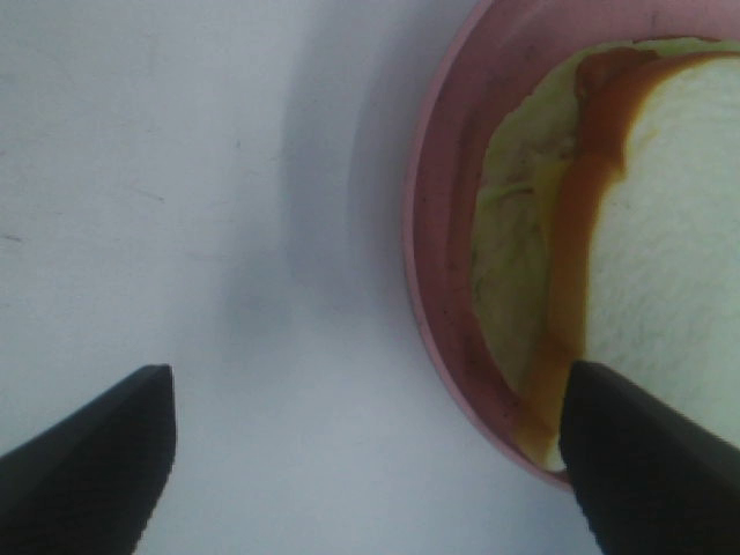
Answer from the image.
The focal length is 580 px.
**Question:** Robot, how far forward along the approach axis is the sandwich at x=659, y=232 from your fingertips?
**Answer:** Approximately 64 mm.

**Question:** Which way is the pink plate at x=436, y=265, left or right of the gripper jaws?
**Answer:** Looks like right.

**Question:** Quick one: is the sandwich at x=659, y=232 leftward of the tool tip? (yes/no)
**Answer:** No.

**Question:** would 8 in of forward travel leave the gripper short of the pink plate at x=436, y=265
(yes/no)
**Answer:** No.

